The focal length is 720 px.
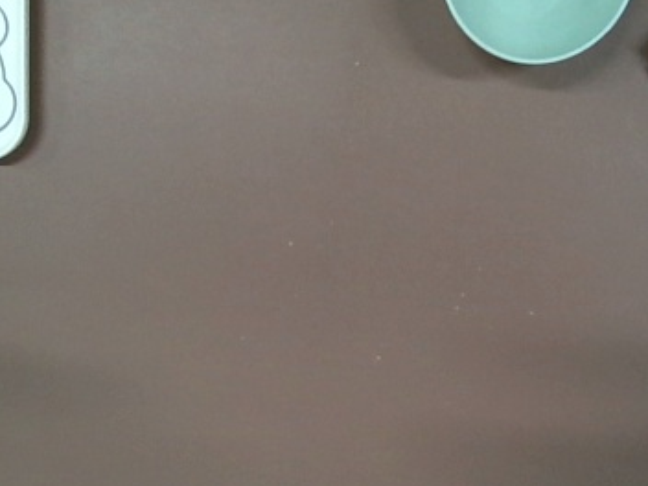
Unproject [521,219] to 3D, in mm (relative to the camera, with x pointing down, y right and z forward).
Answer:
(-16, 142, 504)

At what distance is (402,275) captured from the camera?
518 millimetres

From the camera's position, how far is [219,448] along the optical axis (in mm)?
547

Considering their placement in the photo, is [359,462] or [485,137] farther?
[359,462]

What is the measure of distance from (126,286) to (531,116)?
1.042 ft

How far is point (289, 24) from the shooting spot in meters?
0.506

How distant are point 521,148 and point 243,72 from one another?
0.201 meters

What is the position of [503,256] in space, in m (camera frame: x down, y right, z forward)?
(0.010, 0.130, 0.508)

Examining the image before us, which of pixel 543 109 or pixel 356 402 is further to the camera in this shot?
pixel 356 402

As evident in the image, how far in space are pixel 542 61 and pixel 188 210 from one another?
263 mm

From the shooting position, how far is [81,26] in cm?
52.1

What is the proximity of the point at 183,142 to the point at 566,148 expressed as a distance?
270 mm

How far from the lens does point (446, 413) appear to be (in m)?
0.525

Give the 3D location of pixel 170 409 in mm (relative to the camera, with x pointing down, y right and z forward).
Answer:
(129, -118, 548)

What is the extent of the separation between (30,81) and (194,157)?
0.415ft

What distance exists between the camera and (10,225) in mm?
543

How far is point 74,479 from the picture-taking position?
22.14 inches

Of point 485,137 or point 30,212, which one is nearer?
point 485,137

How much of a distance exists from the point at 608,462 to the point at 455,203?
23.1 cm

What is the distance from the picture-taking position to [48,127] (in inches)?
20.94

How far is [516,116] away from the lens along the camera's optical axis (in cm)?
49.7
